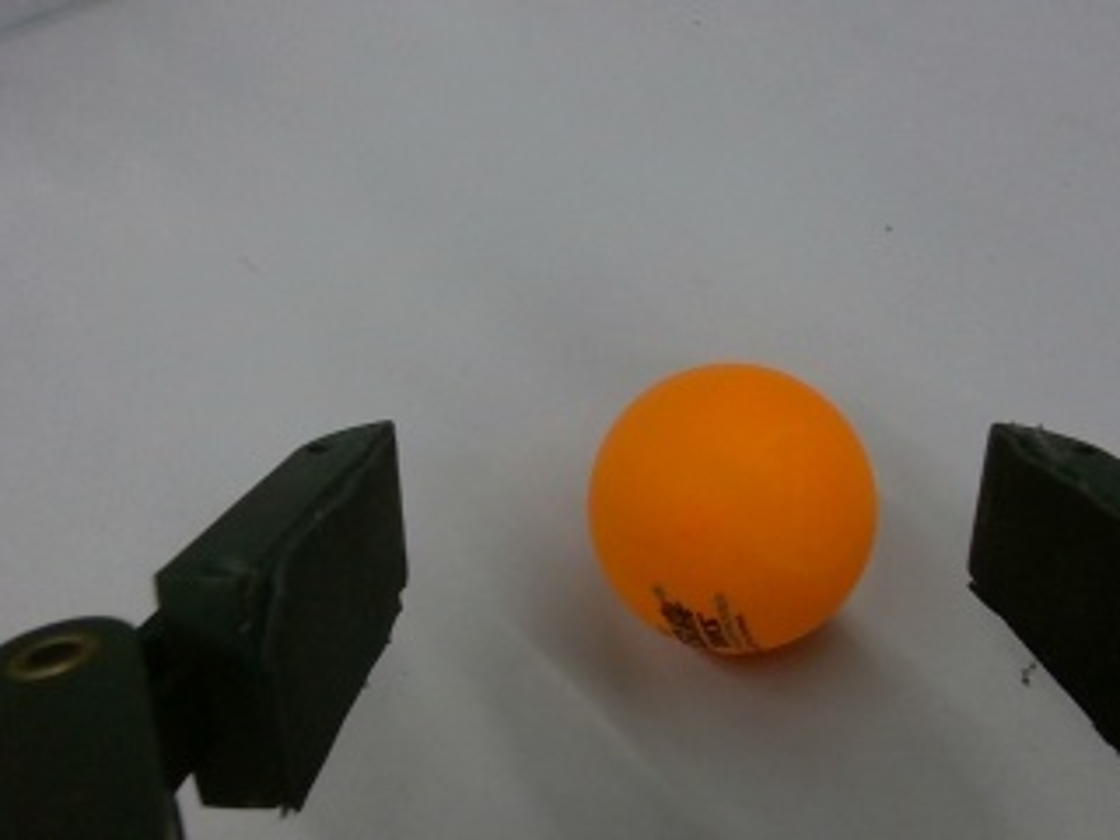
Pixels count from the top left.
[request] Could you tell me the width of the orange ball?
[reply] 37 mm
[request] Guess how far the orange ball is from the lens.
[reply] 92 mm
